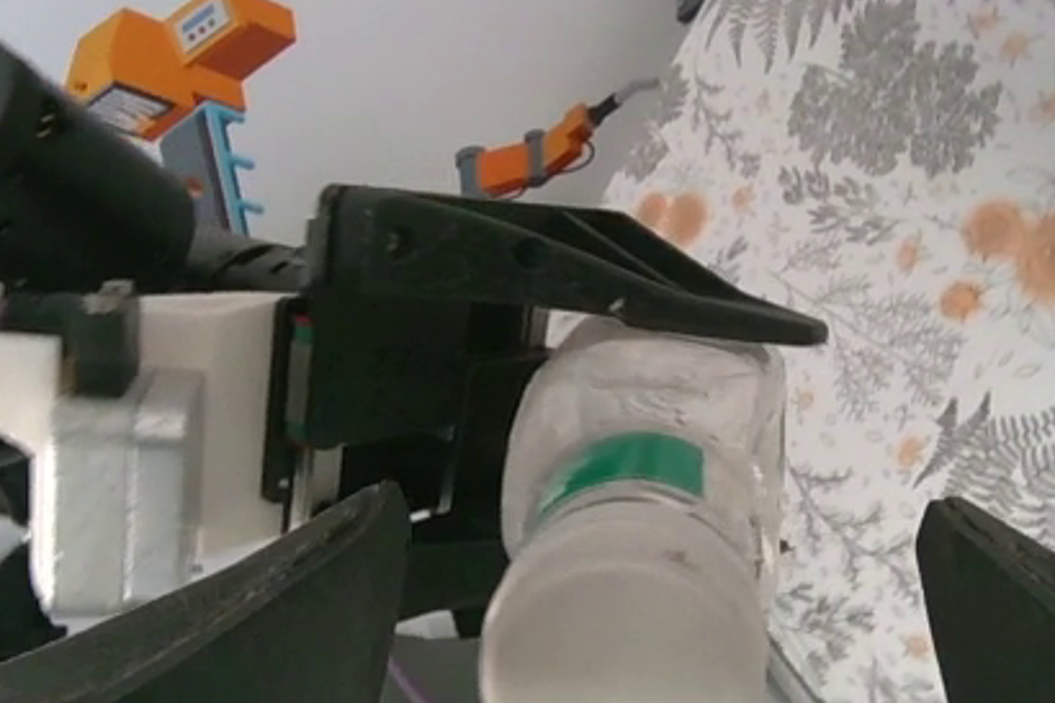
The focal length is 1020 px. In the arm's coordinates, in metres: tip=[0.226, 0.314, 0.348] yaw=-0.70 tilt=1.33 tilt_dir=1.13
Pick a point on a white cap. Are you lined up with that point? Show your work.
White cap: pixel (621, 665)
Going straight down, the gripper lands at: (659, 509)
Error right in the image ~ 0.001 m
Error up in the image ~ -0.023 m
Image right, in the arm's axes = (cos(yaw), sin(yaw)) = (cos(-0.70), sin(-0.70)) = (0.765, -0.644)
Image up, in the arm's axes = (-sin(yaw), cos(yaw)) = (0.644, 0.765)
Move = error right * image right + error up * image up = 0.001 * (0.765, -0.644) + (-0.023) * (0.644, 0.765) = (-0.014, -0.018) m
Target = tip + move = (0.226, 0.314) + (-0.014, -0.018) = (0.212, 0.296) m
Distance to move = sqrt((-0.014)**2 + (-0.018)**2) = 0.023 m
Lined up (within 0.02 m)? 0.023 >= 0.02, so no
